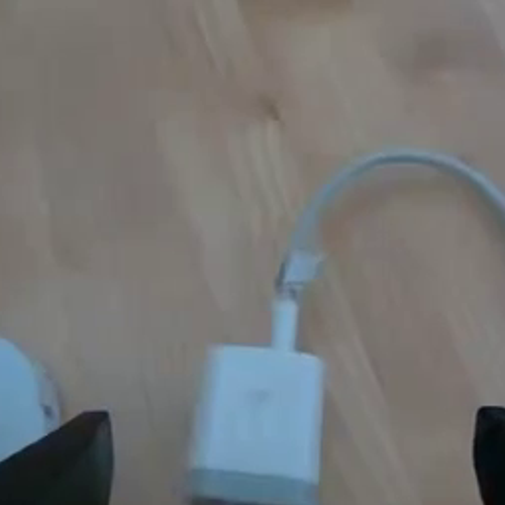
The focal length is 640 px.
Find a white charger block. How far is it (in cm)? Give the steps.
Location: (256, 426)
Edge pixels: (194, 424), (319, 430)
Apparent span = √((319 - 194)² + (430 - 424)²) = 125 px
Actual span ≈ 3.1 cm
Depth = focal length × actual span / apparent span = 640 × 3.1 / 125 = 15.9 cm
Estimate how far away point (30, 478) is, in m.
0.08
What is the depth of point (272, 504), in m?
0.15
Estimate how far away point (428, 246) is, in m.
0.21
